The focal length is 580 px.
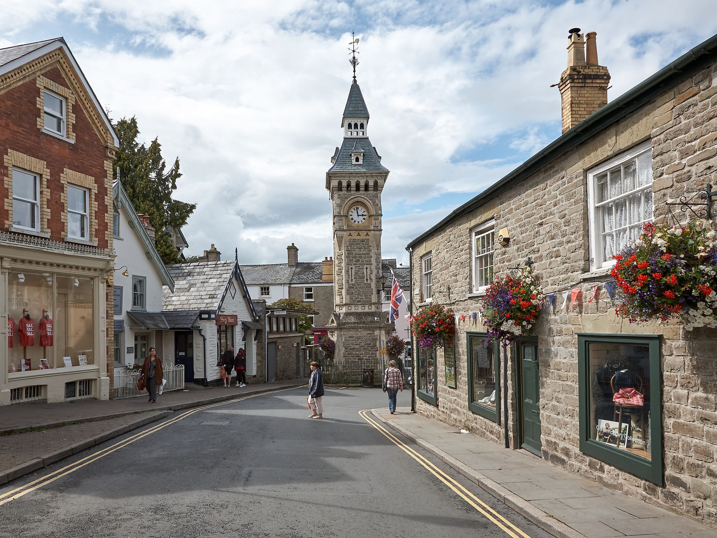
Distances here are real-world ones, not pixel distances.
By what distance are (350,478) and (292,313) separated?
1215 inches

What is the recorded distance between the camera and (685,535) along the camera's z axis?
6.15 metres

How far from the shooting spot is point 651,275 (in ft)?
20.4

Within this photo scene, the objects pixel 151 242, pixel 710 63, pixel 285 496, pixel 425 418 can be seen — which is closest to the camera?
pixel 710 63

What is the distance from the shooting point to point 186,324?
88.6 feet

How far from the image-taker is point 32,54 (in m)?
17.2

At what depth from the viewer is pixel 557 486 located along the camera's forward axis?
8450 mm

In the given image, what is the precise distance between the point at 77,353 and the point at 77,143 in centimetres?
686

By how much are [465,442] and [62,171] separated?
1471cm

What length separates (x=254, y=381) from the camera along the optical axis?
108 ft

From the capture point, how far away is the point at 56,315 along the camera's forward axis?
1831 centimetres

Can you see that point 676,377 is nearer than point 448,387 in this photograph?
Yes

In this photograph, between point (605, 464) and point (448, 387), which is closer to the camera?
point (605, 464)

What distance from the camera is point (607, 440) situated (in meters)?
8.42

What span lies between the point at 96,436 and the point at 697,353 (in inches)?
445

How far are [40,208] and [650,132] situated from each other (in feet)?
54.7

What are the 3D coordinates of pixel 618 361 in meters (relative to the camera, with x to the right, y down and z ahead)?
(3.69, 1.31, 8.23)

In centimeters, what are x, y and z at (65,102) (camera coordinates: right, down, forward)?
(-944, -538, 1886)

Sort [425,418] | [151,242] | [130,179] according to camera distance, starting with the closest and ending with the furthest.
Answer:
[425,418] < [151,242] < [130,179]

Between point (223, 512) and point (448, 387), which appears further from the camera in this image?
point (448, 387)

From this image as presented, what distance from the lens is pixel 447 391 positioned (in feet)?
53.8

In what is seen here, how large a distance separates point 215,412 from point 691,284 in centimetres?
1516

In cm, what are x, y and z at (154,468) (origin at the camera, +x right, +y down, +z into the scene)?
(-342, 334, 979)
